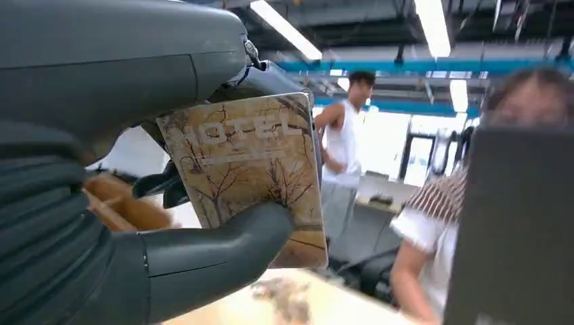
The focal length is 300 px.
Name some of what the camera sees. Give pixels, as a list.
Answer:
- tan hotel card (246, 166)

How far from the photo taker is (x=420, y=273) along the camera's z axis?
812mm
